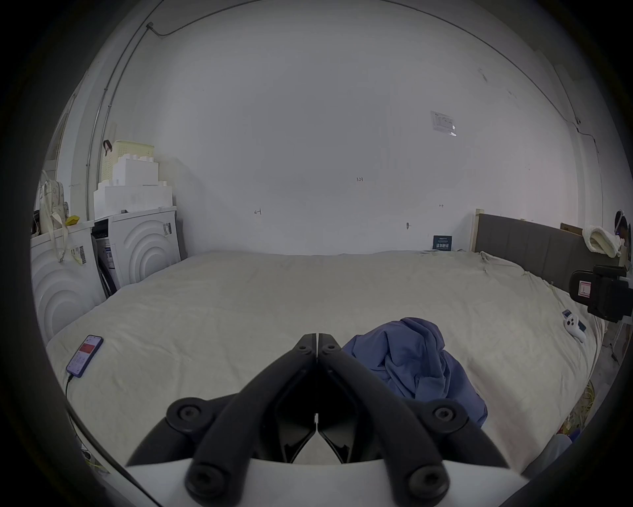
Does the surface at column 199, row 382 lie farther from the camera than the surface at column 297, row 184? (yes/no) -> No.
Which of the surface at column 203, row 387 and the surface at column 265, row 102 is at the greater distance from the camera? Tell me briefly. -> The surface at column 265, row 102 is more distant.
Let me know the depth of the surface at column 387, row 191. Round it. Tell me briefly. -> Estimated at 109 cm.
